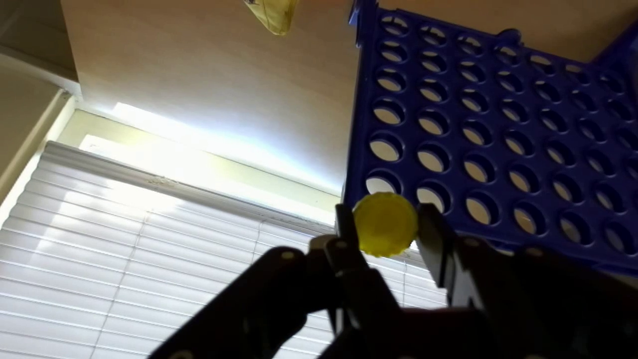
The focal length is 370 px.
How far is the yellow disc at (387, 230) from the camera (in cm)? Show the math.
Physical size ≈ 2.8 cm
Endpoints: (381, 191), (392, 256)
Size in the image = √((392 - 381)² + (256 - 191)²) = 66 px
Depth = focal length × physical size / size in the image = 370 × 2.8 / 66 = 15.7 cm
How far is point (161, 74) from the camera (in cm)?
51.6
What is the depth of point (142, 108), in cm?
59.9
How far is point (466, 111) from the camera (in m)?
0.278
